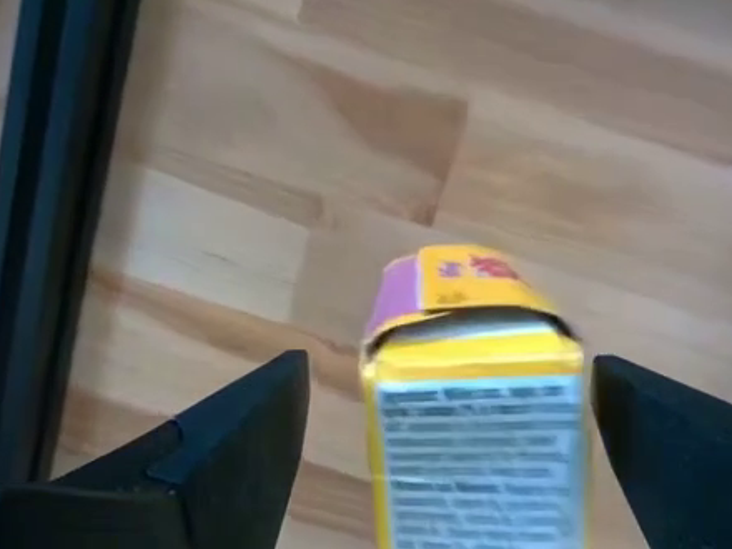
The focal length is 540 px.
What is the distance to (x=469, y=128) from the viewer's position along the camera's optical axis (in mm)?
147

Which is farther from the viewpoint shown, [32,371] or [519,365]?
[32,371]

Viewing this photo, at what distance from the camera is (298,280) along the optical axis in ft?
0.517

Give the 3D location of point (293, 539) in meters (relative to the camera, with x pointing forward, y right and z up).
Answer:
(0.170, -0.023, -0.084)

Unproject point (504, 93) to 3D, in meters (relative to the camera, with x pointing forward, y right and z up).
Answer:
(0.145, 0.038, 0.049)

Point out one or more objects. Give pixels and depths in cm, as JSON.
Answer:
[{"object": "box", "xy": [476, 426], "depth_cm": 8.7}, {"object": "black frame rail", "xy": [14, 228], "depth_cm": 15.2}]

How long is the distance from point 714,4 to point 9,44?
7.81 inches

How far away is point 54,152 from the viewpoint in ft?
0.483

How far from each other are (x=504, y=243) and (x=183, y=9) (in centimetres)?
10.9

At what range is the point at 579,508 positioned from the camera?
0.288ft

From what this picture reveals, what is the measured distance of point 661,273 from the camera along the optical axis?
0.150 metres

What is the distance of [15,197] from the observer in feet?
0.489

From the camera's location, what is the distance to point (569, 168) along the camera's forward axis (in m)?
0.148

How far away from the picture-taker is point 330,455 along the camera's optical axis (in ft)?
0.541

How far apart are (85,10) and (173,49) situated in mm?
21

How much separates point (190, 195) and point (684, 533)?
0.458 feet

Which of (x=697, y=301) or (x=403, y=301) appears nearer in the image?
(x=403, y=301)

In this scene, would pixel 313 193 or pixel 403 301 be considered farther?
pixel 313 193
